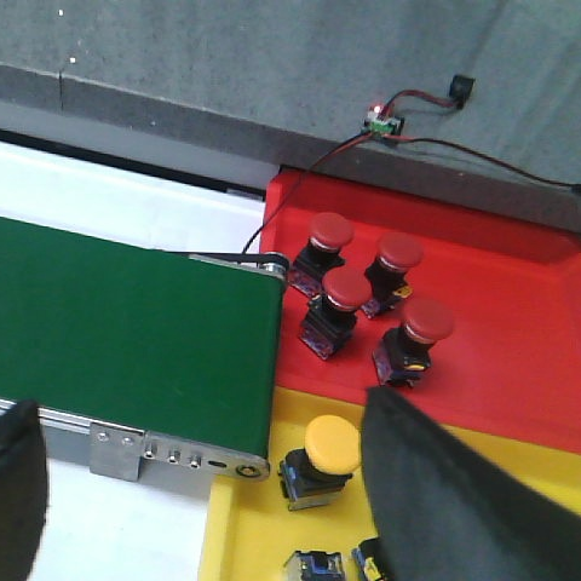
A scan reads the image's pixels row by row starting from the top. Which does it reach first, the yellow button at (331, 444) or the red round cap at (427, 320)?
the red round cap
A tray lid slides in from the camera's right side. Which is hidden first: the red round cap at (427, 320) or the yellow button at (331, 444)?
the red round cap
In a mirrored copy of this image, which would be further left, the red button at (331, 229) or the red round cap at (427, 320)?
the red round cap
